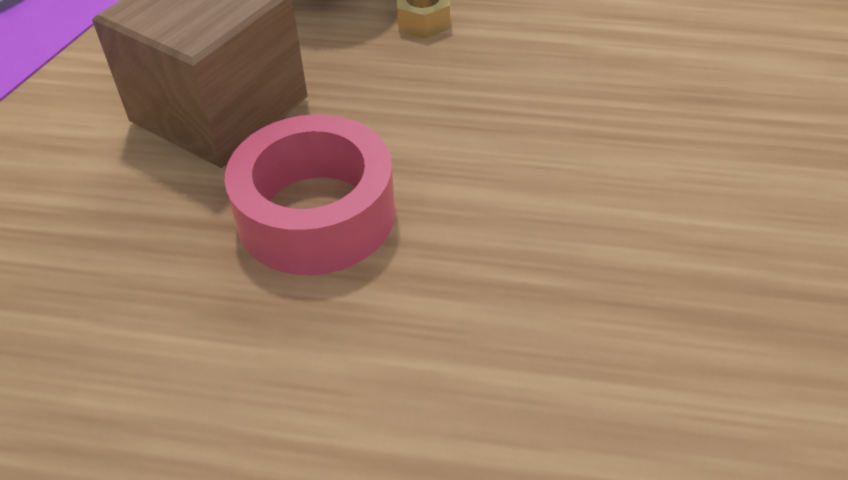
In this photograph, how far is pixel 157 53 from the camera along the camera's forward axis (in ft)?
0.812

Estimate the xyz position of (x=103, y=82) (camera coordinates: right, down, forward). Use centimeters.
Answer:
(-11.3, -5.6, 30.3)

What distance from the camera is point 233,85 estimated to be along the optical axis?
25.8 centimetres

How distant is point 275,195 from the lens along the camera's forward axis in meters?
0.263

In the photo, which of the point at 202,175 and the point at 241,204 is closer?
the point at 241,204

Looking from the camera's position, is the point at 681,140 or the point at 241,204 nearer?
the point at 241,204

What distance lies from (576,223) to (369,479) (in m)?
0.099

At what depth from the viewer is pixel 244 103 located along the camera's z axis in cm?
26.6

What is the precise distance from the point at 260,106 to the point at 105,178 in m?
0.054

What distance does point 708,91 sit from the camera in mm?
291

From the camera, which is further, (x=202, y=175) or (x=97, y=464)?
(x=202, y=175)

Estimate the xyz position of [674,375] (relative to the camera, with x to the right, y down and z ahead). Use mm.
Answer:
(63, 34, 217)

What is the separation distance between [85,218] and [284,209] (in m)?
0.069

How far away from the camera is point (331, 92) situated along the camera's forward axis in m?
0.296

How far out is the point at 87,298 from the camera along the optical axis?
0.238 meters

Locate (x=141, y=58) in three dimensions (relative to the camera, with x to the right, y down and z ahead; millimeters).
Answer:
(-84, -54, 255)

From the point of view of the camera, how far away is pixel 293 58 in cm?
27.7

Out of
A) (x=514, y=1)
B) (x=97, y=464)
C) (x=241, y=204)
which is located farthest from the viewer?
(x=514, y=1)

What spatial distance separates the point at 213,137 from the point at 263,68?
0.027m

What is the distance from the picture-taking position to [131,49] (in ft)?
0.836

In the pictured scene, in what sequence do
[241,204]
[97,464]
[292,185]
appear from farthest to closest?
[292,185], [241,204], [97,464]

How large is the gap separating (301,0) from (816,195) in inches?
7.86

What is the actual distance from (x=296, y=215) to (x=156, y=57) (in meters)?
0.066
